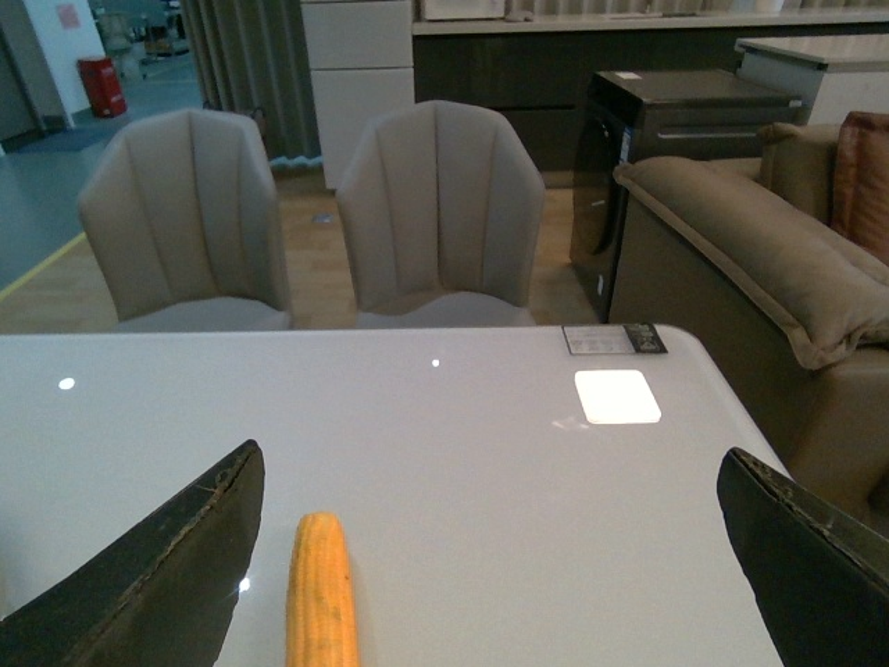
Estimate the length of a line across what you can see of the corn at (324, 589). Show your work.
True size ≈ 4.7 cm
Edges: (288, 589), (353, 589)
Size in the image = 353 − 288 = 65 px
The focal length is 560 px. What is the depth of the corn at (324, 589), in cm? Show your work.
Distance from the camera = focal length × true size ÷ size in the image = 560 × 4.7 ÷ 65 = 40.5 cm
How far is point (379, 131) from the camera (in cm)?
115.6
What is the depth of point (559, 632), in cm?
43.3
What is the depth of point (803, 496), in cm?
8.4
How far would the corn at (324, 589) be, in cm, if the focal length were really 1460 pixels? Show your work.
Distance from the camera = focal length × true size ÷ size in the image = 1460 × 4.7 ÷ 65 = 105.6 cm
